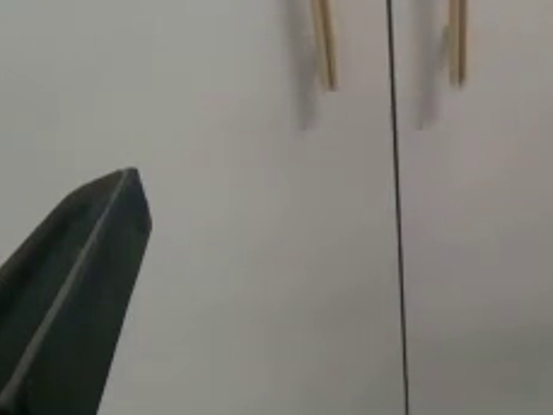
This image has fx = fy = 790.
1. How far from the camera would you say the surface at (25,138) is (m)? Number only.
0.563
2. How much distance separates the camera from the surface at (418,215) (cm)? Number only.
57.9
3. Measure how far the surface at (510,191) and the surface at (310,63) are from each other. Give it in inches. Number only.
6.9
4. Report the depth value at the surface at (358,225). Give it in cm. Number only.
59.1
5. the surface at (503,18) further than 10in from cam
Yep
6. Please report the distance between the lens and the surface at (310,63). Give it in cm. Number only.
50.4
